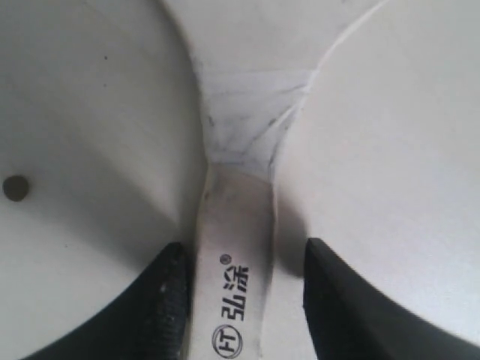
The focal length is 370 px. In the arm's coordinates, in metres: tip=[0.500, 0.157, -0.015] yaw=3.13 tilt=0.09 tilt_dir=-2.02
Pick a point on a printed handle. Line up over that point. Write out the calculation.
Printed handle: at (236, 255)
Where the gripper would land: (243, 269)
Error right in the picture ≈ -0.002 m
Error up in the picture ≈ 0.009 m
Picture right, in the arm's axes = (cos(yaw), sin(yaw)) = (cos(3.13), sin(3.13)) = (-1.000, 0.012)
Picture up, in the arm's axes = (-sin(yaw), cos(yaw)) = (-0.012, -1.000)
Move = error right × picture right + error up × picture up = -0.002 × (-1.000, 0.012) + 0.009 × (-0.012, -1.000) = (0.002, -0.009) m
Goal = tip + move = (0.500, 0.157) + (0.002, -0.009) = (0.502, 0.148) m
Length of the move = √(0.002² + (-0.009)²) = 0.009 m
Lined up before the move (within 0.02 m)? 0.009 < 0.02, so yes
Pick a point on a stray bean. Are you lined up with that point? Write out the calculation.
Stray bean: at (16, 188)
Where the gripper would land: (243, 269)
Error right in the picture ≈ -0.069 m
Error up in the picture ≈ 0.026 m
Picture right, in the arm's axes = (cos(yaw), sin(yaw)) = (cos(3.13), sin(3.13)) = (-1.000, 0.012)
Picture up, in the arm's axes = (-sin(yaw), cos(yaw)) = (-0.012, -1.000)
Move = error right × picture right + error up × picture up = -0.069 × (-1.000, 0.012) + 0.026 × (-0.012, -1.000) = (0.069, -0.027) m
Goal = tip + move = (0.500, 0.157) + (0.069, -0.027) = (0.569, 0.130) m
Length of the move = √(0.069² + (-0.027)²) = 0.074 m
Lined up (within 0.02 m)? 0.074 ≥ 0.02, so no
